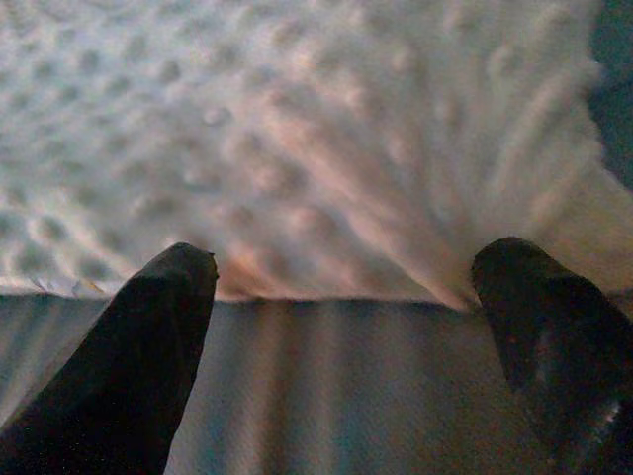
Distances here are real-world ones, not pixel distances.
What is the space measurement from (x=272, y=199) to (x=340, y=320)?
1.51 inches

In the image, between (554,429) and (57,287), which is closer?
(554,429)

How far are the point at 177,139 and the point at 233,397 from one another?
7.8 centimetres

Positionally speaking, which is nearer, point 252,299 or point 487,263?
point 487,263

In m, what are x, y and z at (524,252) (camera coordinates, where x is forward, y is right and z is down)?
(0.086, 0.045, 0.004)

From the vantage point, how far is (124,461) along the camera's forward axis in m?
0.060

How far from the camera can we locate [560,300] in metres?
0.068

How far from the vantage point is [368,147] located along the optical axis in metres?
0.104

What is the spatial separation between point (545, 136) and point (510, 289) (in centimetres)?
4.6

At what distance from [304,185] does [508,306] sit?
0.057 metres

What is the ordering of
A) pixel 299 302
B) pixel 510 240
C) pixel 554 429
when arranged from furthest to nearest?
1. pixel 299 302
2. pixel 510 240
3. pixel 554 429

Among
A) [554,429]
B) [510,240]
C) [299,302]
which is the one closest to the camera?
[554,429]

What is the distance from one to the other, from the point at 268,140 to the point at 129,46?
8.0 cm

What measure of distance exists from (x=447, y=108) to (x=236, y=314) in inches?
3.31

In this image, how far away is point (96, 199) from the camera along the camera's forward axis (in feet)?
0.386

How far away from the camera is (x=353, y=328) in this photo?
11.0 cm

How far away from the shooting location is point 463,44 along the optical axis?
0.361 ft

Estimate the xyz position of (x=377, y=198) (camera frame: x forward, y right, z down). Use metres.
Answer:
(0.101, 0.015, -0.009)

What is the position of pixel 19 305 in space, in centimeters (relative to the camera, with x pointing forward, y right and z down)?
(14.5, -10.8, 2.6)

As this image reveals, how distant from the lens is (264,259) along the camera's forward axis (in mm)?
108

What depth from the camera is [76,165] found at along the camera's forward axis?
126mm

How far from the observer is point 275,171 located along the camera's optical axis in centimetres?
11.0
